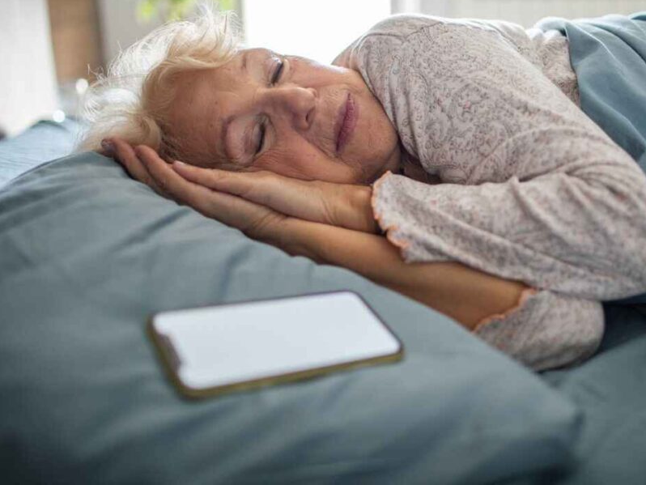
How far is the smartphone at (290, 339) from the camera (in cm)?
60.4
